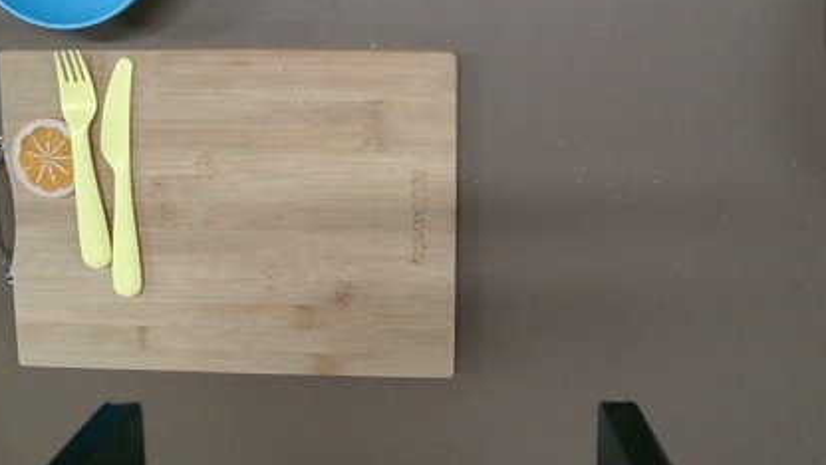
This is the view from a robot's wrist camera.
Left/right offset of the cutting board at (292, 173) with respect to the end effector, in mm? Left 82 millimetres
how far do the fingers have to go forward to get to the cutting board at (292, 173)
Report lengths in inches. ~15.3 inches
